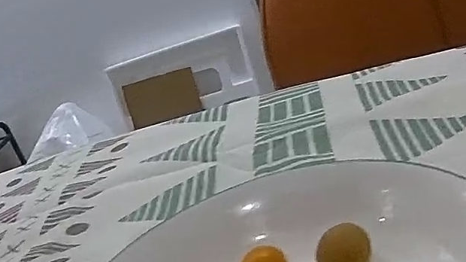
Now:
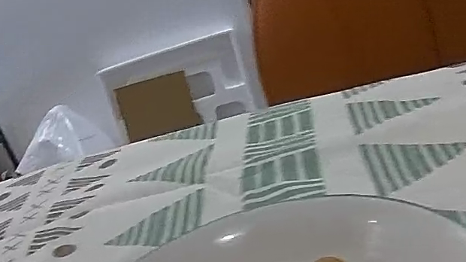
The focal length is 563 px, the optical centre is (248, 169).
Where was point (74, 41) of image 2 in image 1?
[81, 39]
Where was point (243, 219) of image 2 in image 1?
[256, 187]
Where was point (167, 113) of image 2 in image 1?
[176, 107]
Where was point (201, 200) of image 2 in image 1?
[213, 176]
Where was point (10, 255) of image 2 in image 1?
[22, 236]
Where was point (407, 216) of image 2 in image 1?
[422, 179]
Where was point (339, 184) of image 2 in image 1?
[350, 155]
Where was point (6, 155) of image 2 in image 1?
[13, 153]
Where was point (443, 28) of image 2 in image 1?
[448, 15]
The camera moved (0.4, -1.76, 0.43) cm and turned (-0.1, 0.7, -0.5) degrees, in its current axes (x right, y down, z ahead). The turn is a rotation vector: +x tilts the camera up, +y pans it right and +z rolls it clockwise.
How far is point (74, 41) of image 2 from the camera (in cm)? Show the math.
Same point in image 1: (81, 39)
Lens distortion: too large to triangulate
Depth ≈ 174.0 cm
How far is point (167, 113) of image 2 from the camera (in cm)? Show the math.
Same point in image 1: (176, 107)
Lens distortion: small
Without the rotation = (176, 107) rotated by (0.1, -0.7, 0.5) degrees = (170, 105)
Parallax in y = 105 - 113 = -8 px, too small to triangulate
Depth ≈ 176.0 cm
